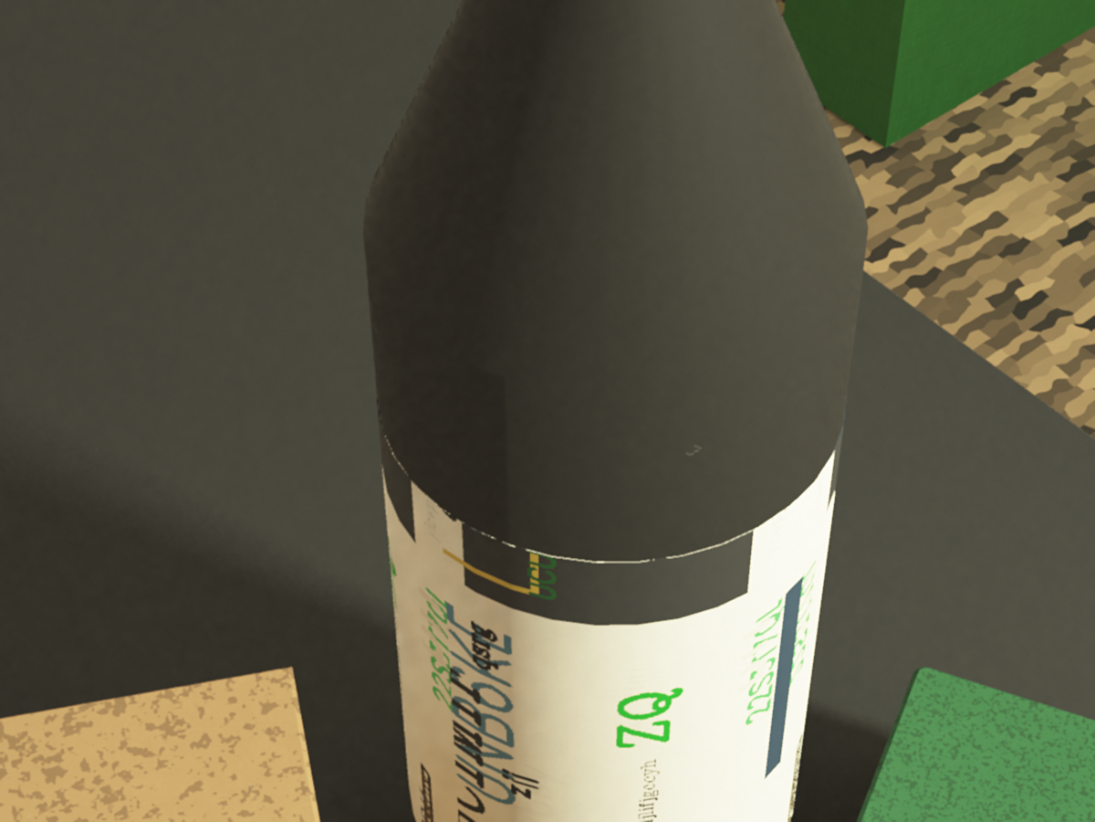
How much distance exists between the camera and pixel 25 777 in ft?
1.22

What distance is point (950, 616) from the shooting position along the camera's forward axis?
522 mm

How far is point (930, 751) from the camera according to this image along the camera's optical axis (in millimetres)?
454

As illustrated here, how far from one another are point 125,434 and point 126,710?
7.51 inches

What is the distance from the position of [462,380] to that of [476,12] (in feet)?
0.17

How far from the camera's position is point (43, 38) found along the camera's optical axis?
2.224 ft

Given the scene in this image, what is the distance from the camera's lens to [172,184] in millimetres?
631

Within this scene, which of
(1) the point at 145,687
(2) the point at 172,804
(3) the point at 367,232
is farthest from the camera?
(1) the point at 145,687

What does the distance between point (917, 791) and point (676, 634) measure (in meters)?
0.12

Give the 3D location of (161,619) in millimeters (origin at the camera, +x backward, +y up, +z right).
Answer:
(-522, -49, -90)

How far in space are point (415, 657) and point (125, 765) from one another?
0.05 m

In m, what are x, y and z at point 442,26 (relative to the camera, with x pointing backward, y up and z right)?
(-0.681, 0.117, -0.032)

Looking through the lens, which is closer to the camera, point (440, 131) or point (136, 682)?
point (440, 131)

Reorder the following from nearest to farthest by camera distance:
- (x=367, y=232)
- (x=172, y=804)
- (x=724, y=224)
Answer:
(x=724, y=224)
(x=367, y=232)
(x=172, y=804)

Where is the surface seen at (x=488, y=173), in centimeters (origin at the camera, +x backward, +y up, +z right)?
(-30.7, 3.2, -0.8)

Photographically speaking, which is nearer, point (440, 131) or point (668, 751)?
point (440, 131)

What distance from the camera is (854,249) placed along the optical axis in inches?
12.93

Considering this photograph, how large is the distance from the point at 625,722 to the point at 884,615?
6.63 inches

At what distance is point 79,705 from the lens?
1.254ft

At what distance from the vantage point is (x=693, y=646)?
1.169ft

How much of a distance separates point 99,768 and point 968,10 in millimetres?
1468

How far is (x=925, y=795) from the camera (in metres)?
0.45

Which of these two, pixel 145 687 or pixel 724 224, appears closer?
pixel 724 224
